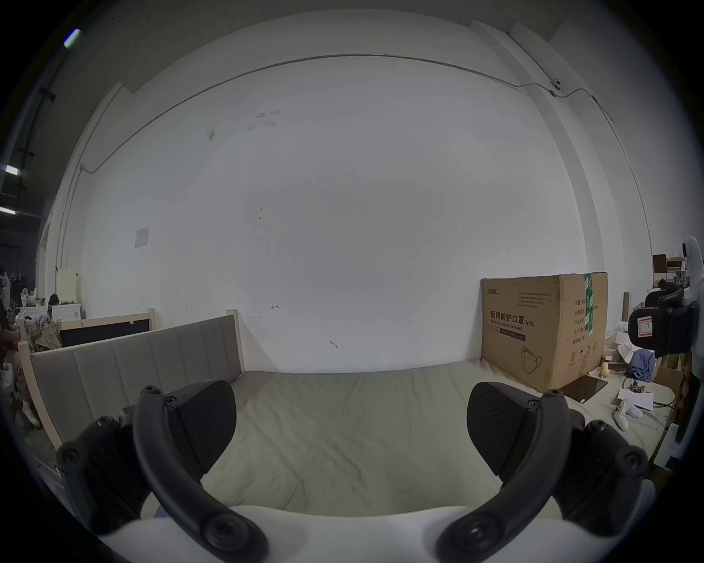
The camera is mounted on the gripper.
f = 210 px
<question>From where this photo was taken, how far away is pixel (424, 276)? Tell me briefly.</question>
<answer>About 1153 millimeters.</answer>
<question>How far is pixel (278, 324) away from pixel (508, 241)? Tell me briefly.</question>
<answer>That's roughly 1576 millimeters.</answer>
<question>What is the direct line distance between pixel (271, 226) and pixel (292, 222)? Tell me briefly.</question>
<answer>Looks like 134 millimeters.</answer>
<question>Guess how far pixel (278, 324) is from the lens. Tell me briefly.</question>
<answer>Its depth is about 1160 millimeters.</answer>
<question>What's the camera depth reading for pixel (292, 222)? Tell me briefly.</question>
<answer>Estimated at 1171 millimeters.</answer>
